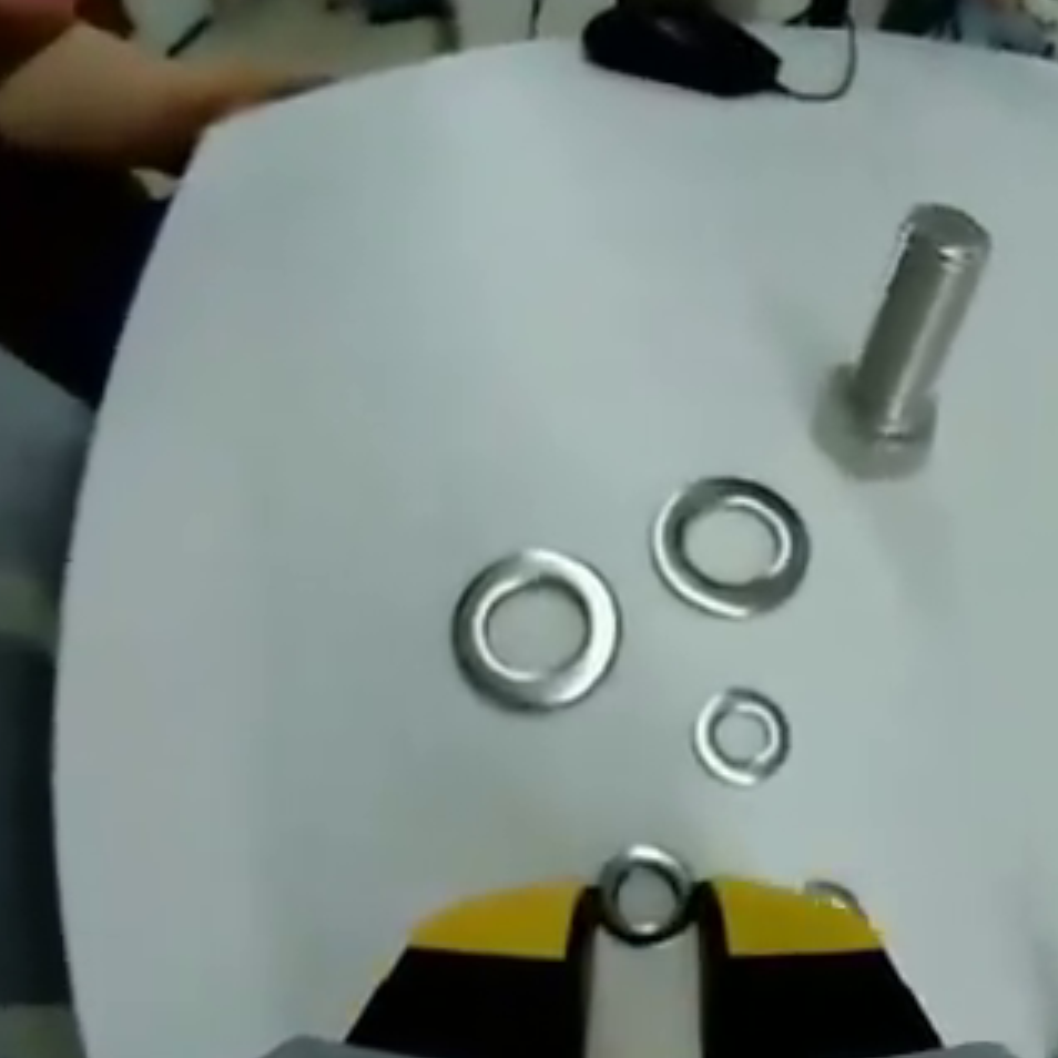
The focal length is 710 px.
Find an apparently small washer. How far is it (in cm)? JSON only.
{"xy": [736, 703], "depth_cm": 14.3}
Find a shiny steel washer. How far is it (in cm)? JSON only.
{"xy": [530, 570], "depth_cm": 15.8}
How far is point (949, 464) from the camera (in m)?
0.173
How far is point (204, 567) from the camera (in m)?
0.161
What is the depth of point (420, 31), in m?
2.385
